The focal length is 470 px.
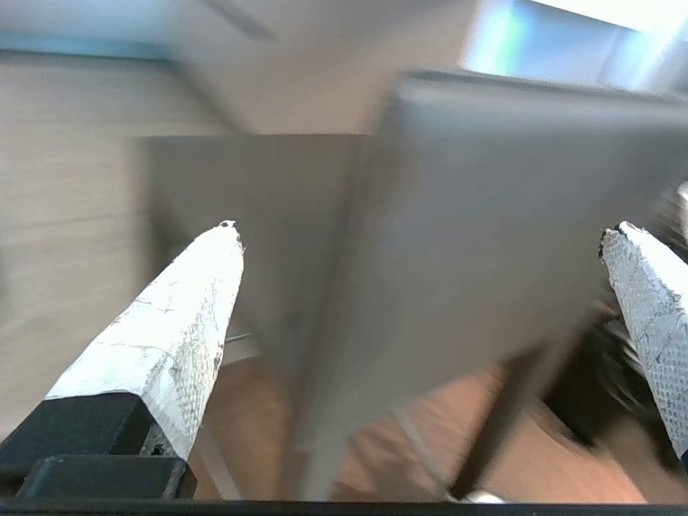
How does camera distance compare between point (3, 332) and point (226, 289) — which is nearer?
point (226, 289)

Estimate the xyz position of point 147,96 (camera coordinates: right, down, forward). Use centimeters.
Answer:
(-81.0, -67.1, 199.5)

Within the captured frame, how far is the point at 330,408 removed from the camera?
1.006ft

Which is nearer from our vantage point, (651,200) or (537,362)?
(651,200)

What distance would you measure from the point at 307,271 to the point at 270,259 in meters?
0.035

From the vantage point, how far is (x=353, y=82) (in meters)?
1.154

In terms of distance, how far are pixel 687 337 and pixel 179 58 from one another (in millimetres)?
2369

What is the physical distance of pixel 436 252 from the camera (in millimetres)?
255

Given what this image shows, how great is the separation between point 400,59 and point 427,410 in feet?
2.561

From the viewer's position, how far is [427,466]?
0.920 meters

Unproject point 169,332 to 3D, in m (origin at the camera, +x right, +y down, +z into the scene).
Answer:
(-0.032, 0.014, 0.088)

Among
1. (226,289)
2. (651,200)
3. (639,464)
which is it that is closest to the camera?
(226,289)

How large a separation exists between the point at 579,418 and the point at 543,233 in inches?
35.43

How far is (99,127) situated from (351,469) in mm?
1479

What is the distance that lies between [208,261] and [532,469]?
1067mm

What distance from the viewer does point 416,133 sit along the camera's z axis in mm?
193

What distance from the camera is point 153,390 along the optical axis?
3.09 inches

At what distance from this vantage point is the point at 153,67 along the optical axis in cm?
222.9

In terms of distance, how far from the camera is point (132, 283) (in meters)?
1.143

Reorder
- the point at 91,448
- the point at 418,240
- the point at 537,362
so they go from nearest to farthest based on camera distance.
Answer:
the point at 91,448 < the point at 418,240 < the point at 537,362

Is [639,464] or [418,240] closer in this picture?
[418,240]

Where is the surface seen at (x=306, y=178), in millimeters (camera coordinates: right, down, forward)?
(-44, -97, 573)

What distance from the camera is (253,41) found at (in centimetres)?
153.7
